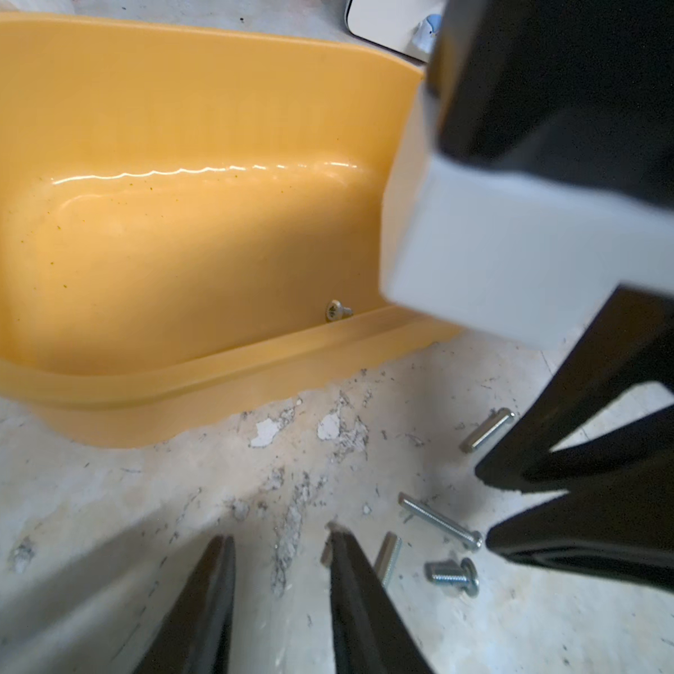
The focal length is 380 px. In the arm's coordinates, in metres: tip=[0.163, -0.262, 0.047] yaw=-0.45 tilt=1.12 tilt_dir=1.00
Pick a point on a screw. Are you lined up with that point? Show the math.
Screw: pixel (446, 572)
Going straight down, the gripper lands at: (261, 571)
Gap right in the picture ≈ 0.071 m
Gap up in the picture ≈ 0.001 m
Picture right, in the arm's axes = (cos(yaw), sin(yaw)) = (cos(-0.45), sin(-0.45)) = (0.900, -0.435)
Picture up, in the arm's axes = (-sin(yaw), cos(yaw)) = (0.435, 0.900)
Move = gap right × picture right + gap up × picture up = 0.071 × (0.900, -0.435) + 0.001 × (0.435, 0.900) = (0.064, -0.030) m
Goal = tip + move = (0.163, -0.262) + (0.064, -0.030) = (0.227, -0.292) m
Length of the move = √(0.064² + (-0.030)²) = 0.071 m
Lined up (within 0.02 m)? 0.071 ≥ 0.02, so no
